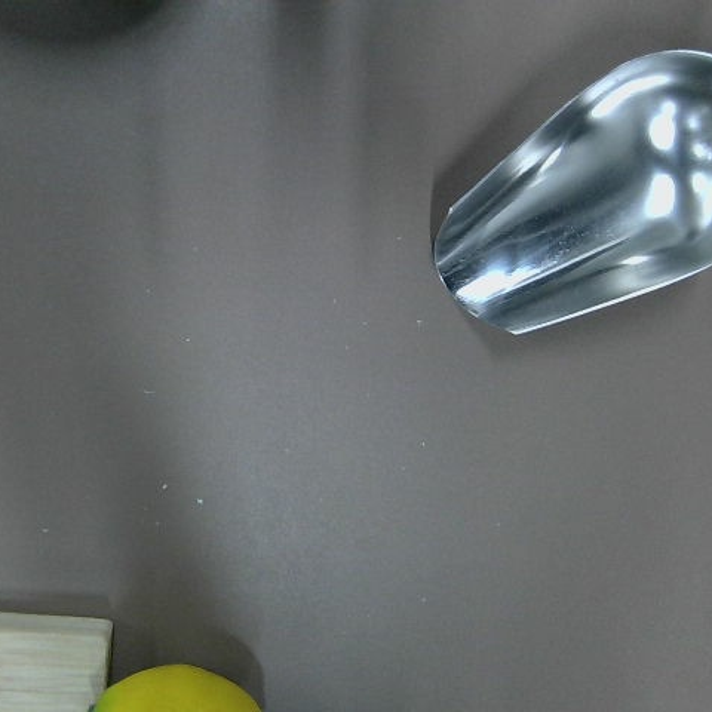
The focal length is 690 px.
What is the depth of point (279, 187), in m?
0.330
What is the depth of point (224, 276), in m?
0.336
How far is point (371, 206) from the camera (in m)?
0.334
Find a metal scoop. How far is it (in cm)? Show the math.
Position in the image: (622, 199)
Endpoints: (566, 106), (641, 293)
Size in the image = sqrt((641 - 566)^2 + (293 - 106)^2) = 201 px
Physical size: about 9.4 cm
Depth = focal length * physical size / size in the image = 690 * 9.4 / 201 = 32.3 cm
